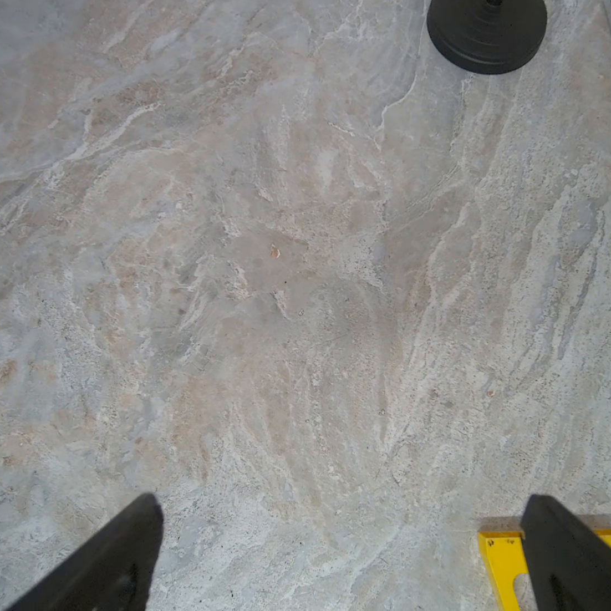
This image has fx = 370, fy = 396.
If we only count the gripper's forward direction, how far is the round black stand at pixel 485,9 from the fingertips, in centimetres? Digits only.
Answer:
38.6
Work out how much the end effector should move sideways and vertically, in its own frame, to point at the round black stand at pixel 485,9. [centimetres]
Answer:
right: 13.7; up: 15.9
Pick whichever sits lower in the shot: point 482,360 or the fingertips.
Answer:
the fingertips
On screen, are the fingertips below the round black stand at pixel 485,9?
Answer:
yes
